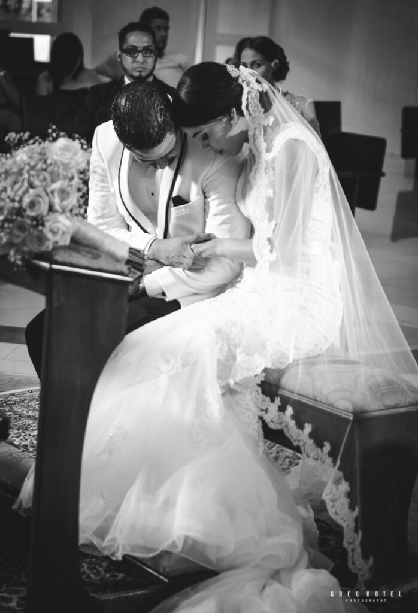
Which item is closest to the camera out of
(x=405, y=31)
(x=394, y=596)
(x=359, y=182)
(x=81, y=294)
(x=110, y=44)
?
(x=81, y=294)

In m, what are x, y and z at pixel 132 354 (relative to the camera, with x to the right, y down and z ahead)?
(-0.22, 0.14, 2.51)

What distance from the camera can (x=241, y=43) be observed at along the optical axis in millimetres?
6609

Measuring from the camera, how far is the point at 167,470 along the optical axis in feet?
7.69

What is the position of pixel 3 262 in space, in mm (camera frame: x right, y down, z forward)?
(-485, -104, 2070)

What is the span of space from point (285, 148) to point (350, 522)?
108 centimetres

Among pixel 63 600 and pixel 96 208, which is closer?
pixel 63 600

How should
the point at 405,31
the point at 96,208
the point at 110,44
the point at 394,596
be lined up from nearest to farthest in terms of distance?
the point at 394,596 < the point at 96,208 < the point at 110,44 < the point at 405,31

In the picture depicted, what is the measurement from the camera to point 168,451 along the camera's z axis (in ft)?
7.74

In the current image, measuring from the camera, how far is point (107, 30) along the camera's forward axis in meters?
12.2

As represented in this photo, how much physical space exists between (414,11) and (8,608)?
14.1 m

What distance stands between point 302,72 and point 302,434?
41.0ft

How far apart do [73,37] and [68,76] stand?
34 centimetres

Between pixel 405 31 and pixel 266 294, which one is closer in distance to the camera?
pixel 266 294

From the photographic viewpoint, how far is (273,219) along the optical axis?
8.65 feet

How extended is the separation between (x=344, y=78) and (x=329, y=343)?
1252 cm

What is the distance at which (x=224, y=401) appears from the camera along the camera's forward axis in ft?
8.17

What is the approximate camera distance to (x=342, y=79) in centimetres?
1440

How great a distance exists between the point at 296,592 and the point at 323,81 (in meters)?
13.0

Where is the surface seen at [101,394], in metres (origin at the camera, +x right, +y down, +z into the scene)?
(-0.30, 0.25, 2.46)

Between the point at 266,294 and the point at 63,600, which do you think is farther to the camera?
the point at 266,294

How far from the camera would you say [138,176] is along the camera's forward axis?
9.61ft

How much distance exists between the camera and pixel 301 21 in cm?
1375
